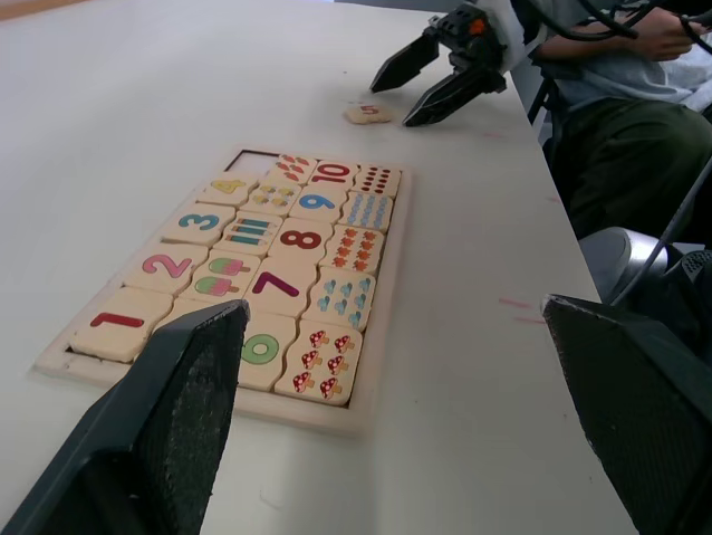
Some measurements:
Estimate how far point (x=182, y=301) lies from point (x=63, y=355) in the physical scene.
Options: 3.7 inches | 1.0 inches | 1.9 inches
1.9 inches
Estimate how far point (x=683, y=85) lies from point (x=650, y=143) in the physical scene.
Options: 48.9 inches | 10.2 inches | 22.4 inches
10.2 inches
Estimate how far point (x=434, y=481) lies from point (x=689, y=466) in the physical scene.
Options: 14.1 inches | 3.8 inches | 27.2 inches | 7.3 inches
3.8 inches
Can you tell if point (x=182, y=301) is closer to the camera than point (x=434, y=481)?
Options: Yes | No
No
